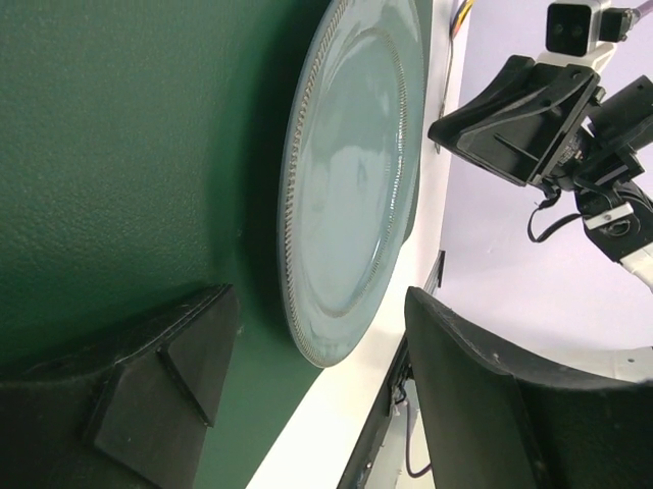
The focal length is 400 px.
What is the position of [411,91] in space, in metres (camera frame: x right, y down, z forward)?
(0.060, -0.116, 0.293)

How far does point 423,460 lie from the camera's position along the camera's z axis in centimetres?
75.8

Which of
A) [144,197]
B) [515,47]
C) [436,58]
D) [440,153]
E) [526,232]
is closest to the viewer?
[144,197]

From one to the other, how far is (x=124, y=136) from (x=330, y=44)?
0.289ft

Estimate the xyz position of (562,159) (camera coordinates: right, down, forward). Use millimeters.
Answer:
(210, -81, 359)

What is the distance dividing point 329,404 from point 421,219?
0.303 metres

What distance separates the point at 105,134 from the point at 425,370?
103 mm

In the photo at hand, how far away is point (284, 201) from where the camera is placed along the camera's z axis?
0.476ft

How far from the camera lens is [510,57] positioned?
360mm

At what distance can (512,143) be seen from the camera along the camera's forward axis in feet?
1.063

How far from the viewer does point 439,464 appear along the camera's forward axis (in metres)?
0.097

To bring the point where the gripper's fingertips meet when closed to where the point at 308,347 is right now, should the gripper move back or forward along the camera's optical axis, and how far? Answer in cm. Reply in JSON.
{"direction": "forward", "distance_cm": 4.6}

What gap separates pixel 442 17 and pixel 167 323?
0.440 m

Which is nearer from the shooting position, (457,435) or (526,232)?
(457,435)

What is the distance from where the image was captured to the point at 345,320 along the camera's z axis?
0.256 metres

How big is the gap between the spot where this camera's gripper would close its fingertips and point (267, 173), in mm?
56

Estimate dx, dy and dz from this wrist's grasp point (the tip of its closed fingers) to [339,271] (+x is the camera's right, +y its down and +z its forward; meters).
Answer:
(0.010, -0.002, 0.101)

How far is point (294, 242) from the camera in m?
0.165

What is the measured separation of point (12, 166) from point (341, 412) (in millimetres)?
331

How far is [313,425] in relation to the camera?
0.963 feet

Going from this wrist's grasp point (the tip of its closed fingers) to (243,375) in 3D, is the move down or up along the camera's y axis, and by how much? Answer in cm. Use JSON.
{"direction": "down", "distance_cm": 4.2}

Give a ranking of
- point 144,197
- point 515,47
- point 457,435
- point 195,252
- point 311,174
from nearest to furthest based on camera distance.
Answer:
point 457,435 → point 144,197 → point 195,252 → point 311,174 → point 515,47

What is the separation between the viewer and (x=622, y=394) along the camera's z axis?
4.0 cm

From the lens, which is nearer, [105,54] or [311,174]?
[105,54]

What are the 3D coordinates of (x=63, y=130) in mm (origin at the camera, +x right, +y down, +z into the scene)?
(-59, -26, 88)

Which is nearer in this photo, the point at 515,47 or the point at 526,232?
the point at 515,47

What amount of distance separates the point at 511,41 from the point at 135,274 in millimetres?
732
